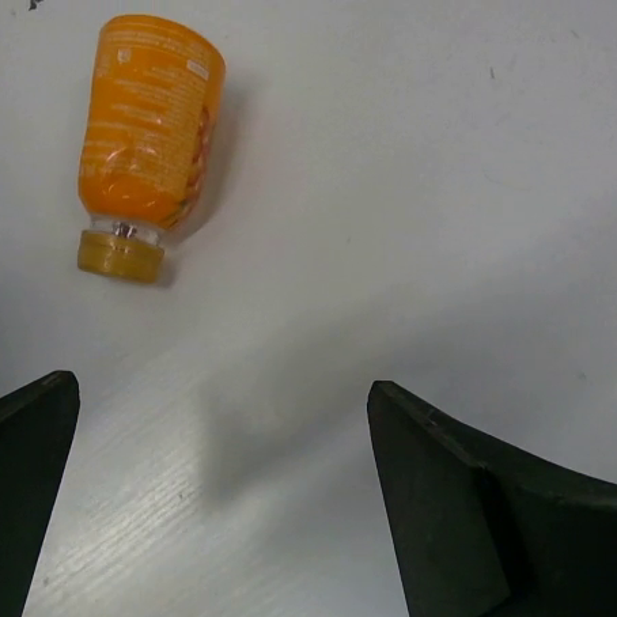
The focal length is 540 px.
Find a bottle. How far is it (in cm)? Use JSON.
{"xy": [158, 74], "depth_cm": 23.4}
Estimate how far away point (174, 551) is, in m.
0.253
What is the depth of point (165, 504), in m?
0.257
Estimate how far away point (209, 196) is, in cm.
28.4
